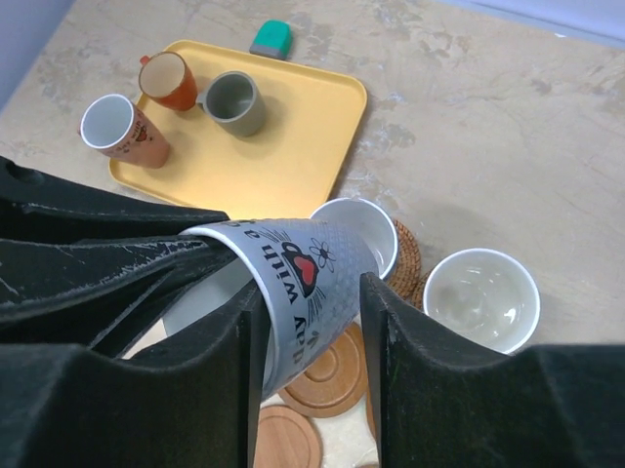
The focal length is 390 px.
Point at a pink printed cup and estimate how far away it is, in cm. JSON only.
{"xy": [115, 129], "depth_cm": 45.4}
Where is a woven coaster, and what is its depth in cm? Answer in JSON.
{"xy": [404, 278], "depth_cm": 40.4}
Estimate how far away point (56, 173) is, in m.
0.544
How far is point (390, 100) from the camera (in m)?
0.459
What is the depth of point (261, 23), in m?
0.525
